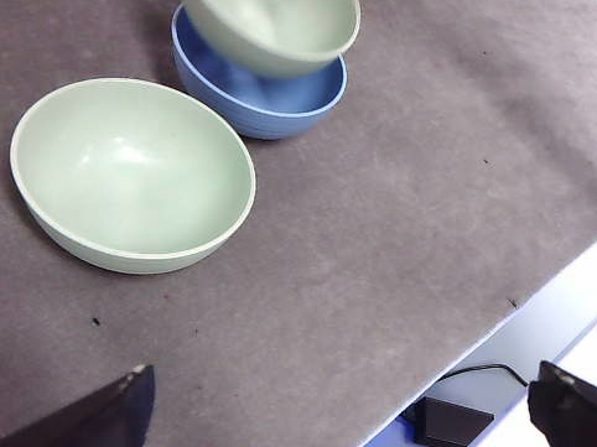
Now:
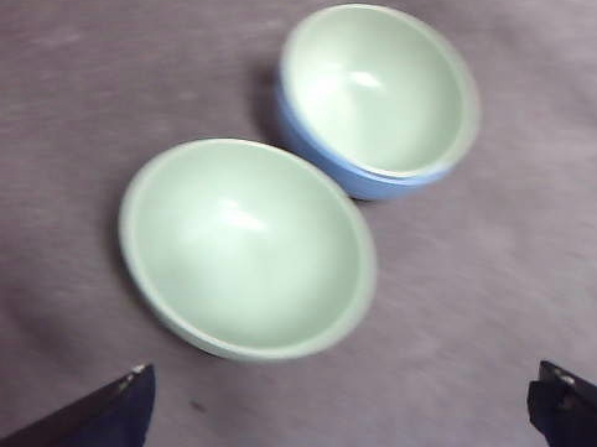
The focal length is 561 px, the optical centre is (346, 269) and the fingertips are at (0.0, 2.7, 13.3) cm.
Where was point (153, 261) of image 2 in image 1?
[45, 190]
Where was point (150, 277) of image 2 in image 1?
[41, 205]
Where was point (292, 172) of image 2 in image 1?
[180, 106]
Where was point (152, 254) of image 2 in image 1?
[44, 184]
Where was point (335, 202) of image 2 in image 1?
[224, 132]
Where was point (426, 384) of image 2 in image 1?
[324, 297]
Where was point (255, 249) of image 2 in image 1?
[146, 179]
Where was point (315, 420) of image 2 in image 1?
[213, 329]
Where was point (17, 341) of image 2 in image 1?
out of view
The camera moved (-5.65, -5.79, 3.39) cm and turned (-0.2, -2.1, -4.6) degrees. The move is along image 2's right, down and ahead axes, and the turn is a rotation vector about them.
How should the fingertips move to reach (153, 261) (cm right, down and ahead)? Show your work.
Match in image 1: (45, 190)
Lens distortion: small
Corrected for the turn = (45, 190) rotated by (0.2, 2.1, 4.6) degrees = (78, 167)
Parallax in y = 167 - 261 = -94 px
Pixels from centre = 167 - 269 = -102 px
Depth = (focal length · move down - pixels from centre · move ahead) / parallax = (561 · (-5.79) - (-102) · 3.39) / (-94) = (-3248.19 - (-345.78)) / (-94) = -2902.41 / (-94) = 30.9 cm
Right of the camera = (x - centre x) · depth / focal length = (153 - 346) · 30.9 / 561 = -10.6 cm
Down from the camera = (y - centre y) · depth / focal length = (261 - 269) · 30.9 / 561 = -0.4 cm
From the fingertips = (right, down, depth) - fingertips = (-10.6, -0.4, 30.9) - (0.0, 2.7, 13.3) = (-10.6, -3.1, 17.6) cm
Would closing now pinch that exact spot? no
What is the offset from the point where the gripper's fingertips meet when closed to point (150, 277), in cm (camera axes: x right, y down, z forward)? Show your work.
Match in image 1: (41, 205)
Lens distortion: small
Corrected for the turn = (41, 205) rotated by (0.2, 2.1, 4.6) degrees = (73, 181)
Parallax in y = 181 - 277 = -96 px
Pixels from centre = 181 - 269 = -88 px
Depth = (focal length · move down - pixels from centre · move ahead) / parallax = (561 · (-5.79) - (-88) · 3.39) / (-96) = (-3248.19 - (-298.32)) / (-96) = -2949.87 / (-96) = 30.7 cm
Right of the camera = (x - centre x) · depth / focal length = (150 - 346) · 30.7 / 561 = -10.7 cm
Down from the camera = (y - centre y) · depth / focal length = (277 - 269) · 30.7 / 561 = 0.4 cm
From the fingertips = (right, down, depth) - fingertips = (-10.7, 0.4, 30.7) - (0.0, 2.7, 13.3) = (-10.7, -2.3, 17.4) cm
Would closing now pinch that exact spot? no
